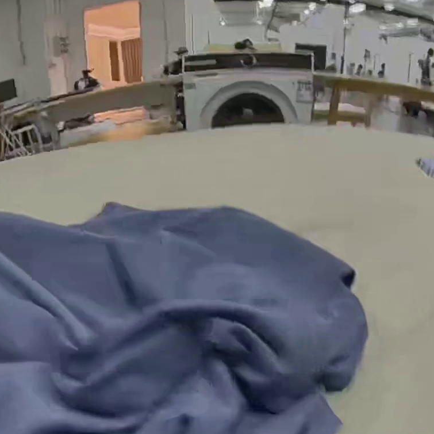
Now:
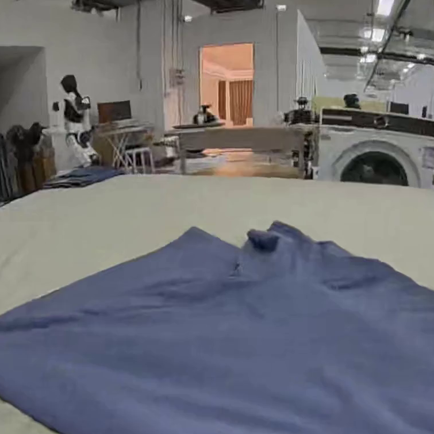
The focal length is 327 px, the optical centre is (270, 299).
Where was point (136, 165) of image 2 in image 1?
[24, 145]
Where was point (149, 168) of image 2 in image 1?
[37, 146]
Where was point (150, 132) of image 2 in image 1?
[36, 107]
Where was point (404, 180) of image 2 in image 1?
[279, 118]
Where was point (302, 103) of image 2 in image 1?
[181, 53]
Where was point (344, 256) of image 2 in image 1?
[120, 223]
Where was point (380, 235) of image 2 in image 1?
[191, 186]
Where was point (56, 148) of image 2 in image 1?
out of view
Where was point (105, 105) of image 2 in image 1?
out of view
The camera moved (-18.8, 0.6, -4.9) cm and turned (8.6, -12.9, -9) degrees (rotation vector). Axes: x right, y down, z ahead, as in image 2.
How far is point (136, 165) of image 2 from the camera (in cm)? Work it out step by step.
Match in image 1: (24, 145)
Lens distortion: too large to triangulate
Depth ~ 425.5 cm
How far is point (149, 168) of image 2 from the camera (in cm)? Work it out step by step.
Match in image 1: (37, 146)
Lens distortion: too large to triangulate
Depth ~ 430.5 cm
